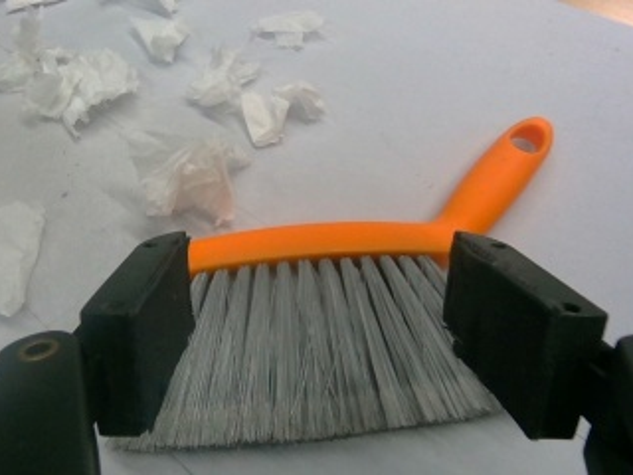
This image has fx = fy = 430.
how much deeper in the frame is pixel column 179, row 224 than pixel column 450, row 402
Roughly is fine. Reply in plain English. Pixel column 179, row 224 is farther by 44 mm.
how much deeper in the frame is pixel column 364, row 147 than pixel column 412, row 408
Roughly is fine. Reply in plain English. Pixel column 364, row 147 is farther by 85 mm.
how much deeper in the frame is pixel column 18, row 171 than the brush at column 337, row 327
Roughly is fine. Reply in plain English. Pixel column 18, row 171 is farther by 43 mm.
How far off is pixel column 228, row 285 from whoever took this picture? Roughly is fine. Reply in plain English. 161 mm, roughly.
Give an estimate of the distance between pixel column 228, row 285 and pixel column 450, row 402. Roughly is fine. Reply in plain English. About 86 mm, straight-line.
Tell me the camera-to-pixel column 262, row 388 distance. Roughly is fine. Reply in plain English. Maybe 141 mm.
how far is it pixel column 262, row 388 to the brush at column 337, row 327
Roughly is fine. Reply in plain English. Around 33 mm, point to point.
